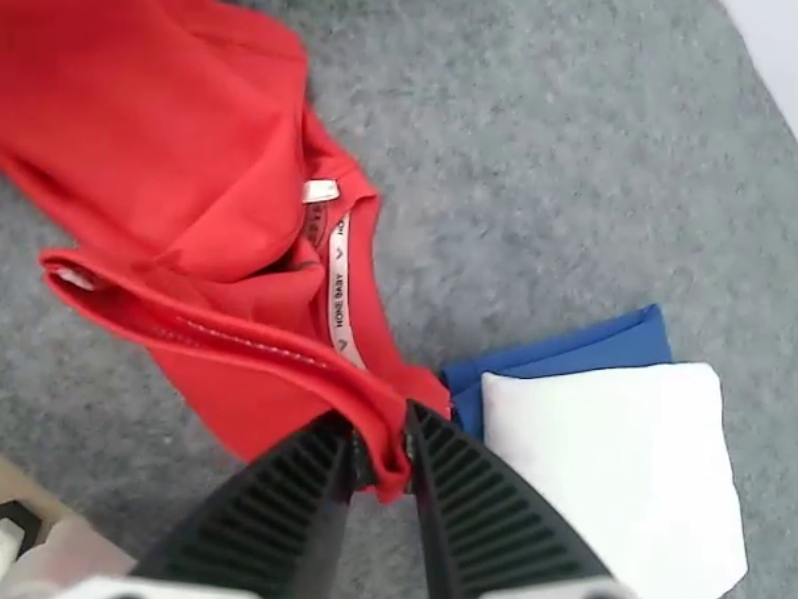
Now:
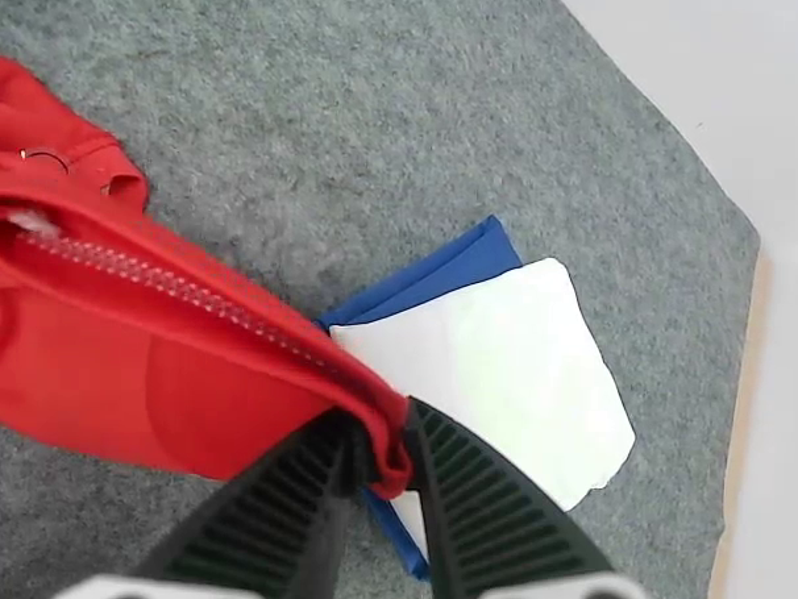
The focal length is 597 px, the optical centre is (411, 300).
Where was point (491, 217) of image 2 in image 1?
[654, 306]
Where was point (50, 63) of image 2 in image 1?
[320, 86]
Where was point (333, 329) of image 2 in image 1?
[486, 377]
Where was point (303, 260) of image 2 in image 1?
[472, 302]
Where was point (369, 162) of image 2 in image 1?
[554, 226]
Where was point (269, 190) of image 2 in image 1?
[461, 232]
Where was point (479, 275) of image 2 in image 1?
[628, 361]
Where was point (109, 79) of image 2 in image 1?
[360, 108]
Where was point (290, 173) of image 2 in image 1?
[483, 220]
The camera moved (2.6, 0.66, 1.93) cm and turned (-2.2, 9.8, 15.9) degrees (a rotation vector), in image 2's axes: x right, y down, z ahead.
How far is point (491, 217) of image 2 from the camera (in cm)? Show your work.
Match in image 1: (654, 306)
Lens distortion: small
Without the rotation = (654, 306) rotated by (2.2, -9.8, -15.9) degrees = (533, 234)
Parallax in x = 533 − 491 = 42 px
Pixels from centre = 533 − 411 = 122 px
Depth = (focal length × move right − pixels from centre × move ahead) / parallax = (597 × 2.6 − 122 × 1.93) / 42 = (1552.2 − 235.46) / 42 = 1316.74 / 42 = 31.4 cm
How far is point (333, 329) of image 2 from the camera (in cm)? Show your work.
Match in image 1: (486, 377)
Lens distortion: small
Without the rotation = (486, 377) rotated by (2.2, -9.8, -15.9) degrees = (399, 344)
Parallax in x = 399 − 333 = 66 px
Pixels from centre = 399 − 411 = -12 px
Depth = (focal length × move right − pixels from centre × move ahead) / parallax = (597 × 2.6 − (-12) × 1.93) / 66 = (1552.2 − (-23.16)) / 66 = 1575.36 / 66 = 23.9 cm
